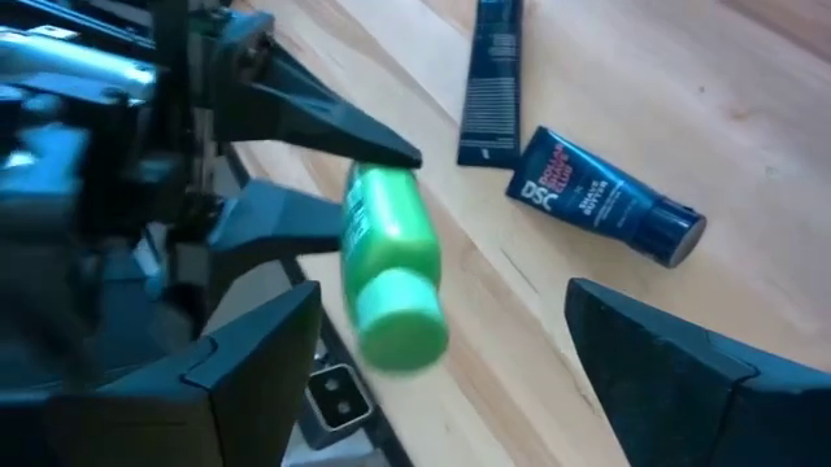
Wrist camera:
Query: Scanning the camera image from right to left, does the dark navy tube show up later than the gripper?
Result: No
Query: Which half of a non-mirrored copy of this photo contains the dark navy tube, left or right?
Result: Right
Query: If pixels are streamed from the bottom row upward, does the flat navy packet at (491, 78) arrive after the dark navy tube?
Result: Yes
